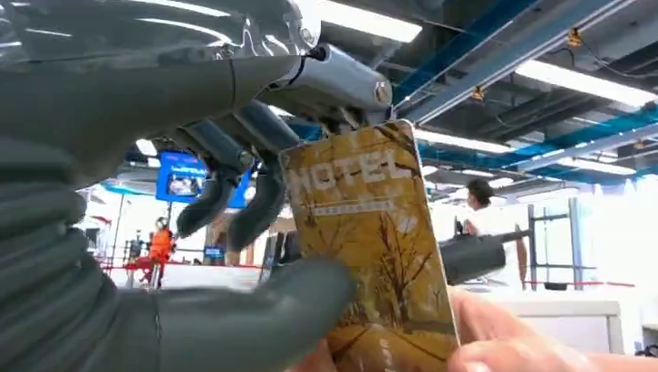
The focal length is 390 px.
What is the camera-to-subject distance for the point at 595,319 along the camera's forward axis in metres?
0.365

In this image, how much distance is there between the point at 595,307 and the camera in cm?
36.4

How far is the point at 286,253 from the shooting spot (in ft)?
3.492

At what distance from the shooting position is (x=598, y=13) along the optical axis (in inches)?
73.78

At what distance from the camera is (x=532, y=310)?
34.9 centimetres

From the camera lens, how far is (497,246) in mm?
449

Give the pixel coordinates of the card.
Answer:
(372, 252)

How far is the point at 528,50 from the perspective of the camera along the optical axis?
7.431 feet
